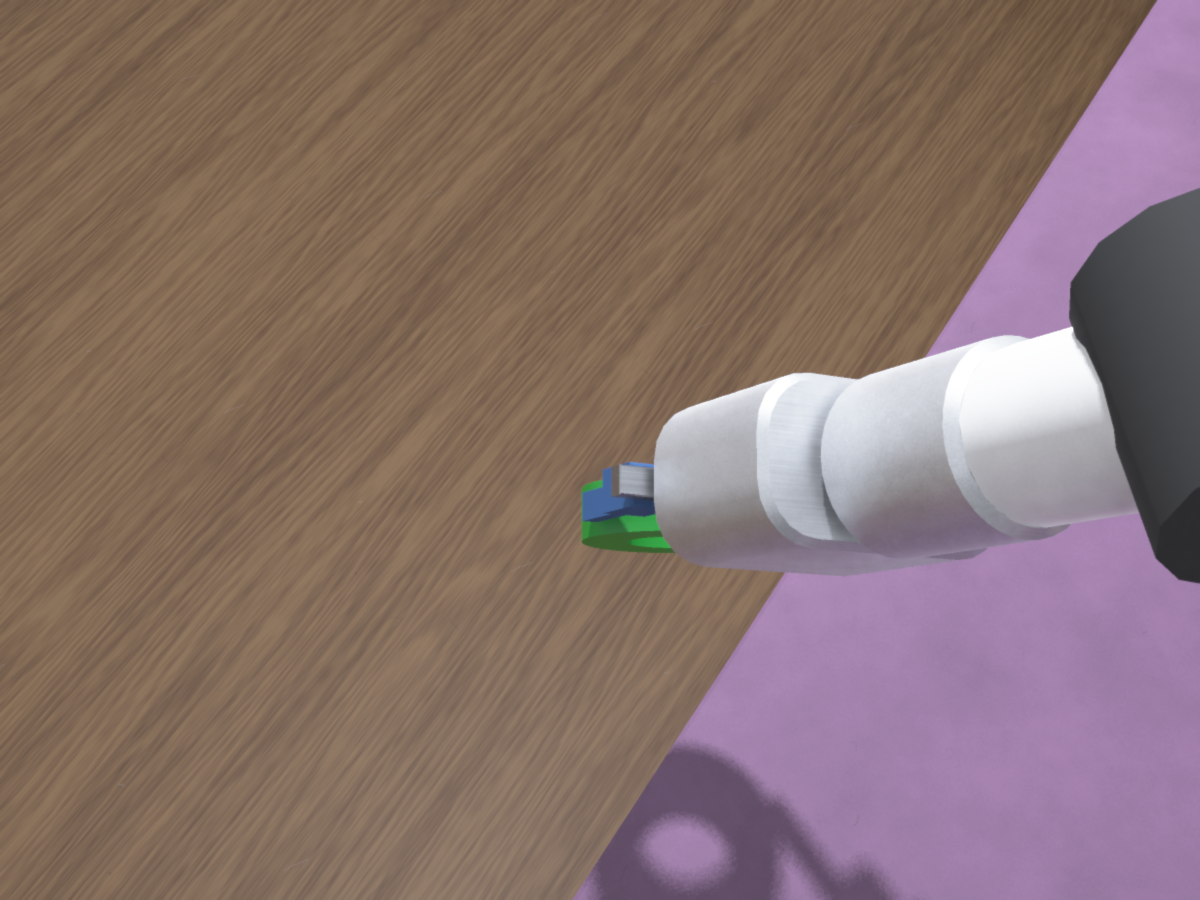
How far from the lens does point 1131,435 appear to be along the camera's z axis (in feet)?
1.230

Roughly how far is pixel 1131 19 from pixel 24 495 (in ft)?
4.798

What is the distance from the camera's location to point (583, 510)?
0.577 metres

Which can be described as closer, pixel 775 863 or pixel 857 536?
pixel 857 536

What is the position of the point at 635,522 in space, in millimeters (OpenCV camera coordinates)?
(12, 24, 569)

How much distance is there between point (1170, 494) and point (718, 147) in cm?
169.6

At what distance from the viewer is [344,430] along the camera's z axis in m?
1.775

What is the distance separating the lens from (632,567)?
1683 millimetres

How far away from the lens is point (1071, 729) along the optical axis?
67.7 cm

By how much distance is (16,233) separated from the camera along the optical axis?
6.320 feet

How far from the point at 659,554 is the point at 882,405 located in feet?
4.059

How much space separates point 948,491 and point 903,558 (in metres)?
0.052

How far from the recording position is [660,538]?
2.011ft

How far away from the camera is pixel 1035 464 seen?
16.31 inches

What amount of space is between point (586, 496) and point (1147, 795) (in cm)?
26.4

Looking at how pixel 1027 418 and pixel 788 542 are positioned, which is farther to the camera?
pixel 788 542

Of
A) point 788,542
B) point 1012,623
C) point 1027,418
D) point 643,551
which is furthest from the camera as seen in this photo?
point 1012,623

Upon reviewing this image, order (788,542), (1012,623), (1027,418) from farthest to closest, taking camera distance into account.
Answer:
(1012,623) → (788,542) → (1027,418)

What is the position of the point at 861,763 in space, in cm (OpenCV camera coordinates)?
(10.4, 12.4, 66.8)

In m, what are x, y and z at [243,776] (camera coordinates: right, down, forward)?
(-0.328, 0.301, 1.552)

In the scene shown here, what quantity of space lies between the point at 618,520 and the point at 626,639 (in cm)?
107.7

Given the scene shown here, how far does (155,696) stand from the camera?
1598mm
